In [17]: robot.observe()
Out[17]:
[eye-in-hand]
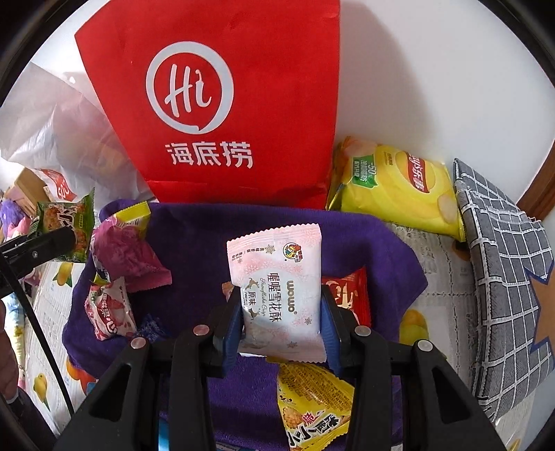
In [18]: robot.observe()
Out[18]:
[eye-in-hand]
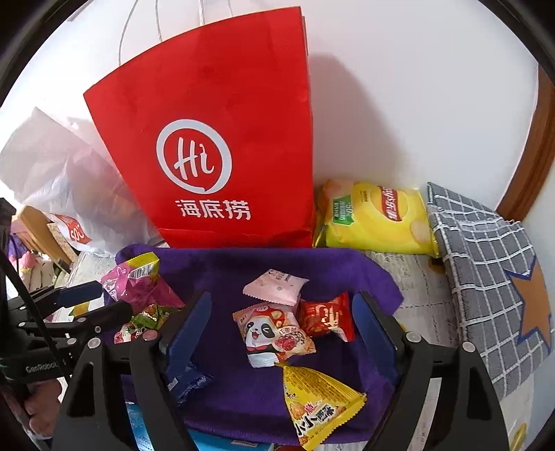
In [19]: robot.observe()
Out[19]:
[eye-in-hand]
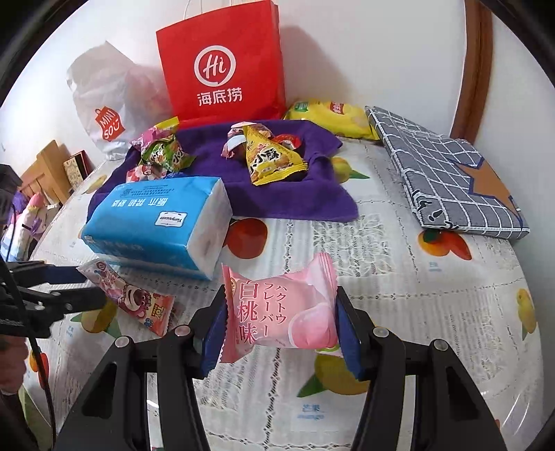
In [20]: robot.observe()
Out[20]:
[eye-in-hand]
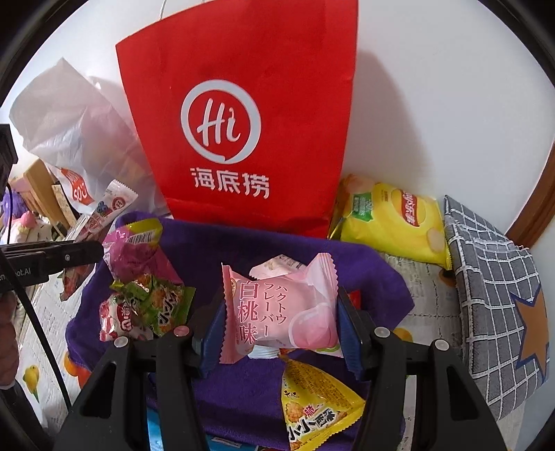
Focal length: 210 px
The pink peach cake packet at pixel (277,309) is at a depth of 96 mm.
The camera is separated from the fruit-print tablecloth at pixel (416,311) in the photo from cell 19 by 149 mm.
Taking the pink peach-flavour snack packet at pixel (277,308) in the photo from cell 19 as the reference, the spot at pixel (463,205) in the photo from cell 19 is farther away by 103 mm.
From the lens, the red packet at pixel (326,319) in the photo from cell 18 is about 194 mm away.
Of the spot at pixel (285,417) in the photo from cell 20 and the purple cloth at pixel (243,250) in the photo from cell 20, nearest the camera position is the spot at pixel (285,417) in the photo from cell 20.
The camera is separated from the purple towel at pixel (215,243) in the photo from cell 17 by 223 mm.
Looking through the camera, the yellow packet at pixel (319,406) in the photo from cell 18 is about 121 mm away.
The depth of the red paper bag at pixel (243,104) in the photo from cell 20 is 147 mm.
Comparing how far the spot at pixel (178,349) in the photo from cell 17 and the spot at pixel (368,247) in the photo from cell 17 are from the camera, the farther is the spot at pixel (368,247) in the photo from cell 17.
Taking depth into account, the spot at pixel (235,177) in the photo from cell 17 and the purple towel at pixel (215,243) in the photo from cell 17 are 75 mm apart.
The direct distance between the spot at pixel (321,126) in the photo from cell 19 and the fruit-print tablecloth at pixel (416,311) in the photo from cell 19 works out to 343 mm.
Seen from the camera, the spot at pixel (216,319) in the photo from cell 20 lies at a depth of 82 mm.
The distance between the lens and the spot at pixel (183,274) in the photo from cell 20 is 237 mm.
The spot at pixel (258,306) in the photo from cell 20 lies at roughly 97 mm from the camera.
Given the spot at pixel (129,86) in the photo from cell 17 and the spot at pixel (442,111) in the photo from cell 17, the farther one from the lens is the spot at pixel (442,111) in the photo from cell 17.
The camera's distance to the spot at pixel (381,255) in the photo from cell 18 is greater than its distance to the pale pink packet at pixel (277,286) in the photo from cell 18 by 67 mm.
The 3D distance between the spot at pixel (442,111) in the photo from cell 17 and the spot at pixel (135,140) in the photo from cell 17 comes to 372 mm.
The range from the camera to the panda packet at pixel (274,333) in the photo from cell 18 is 165 mm.
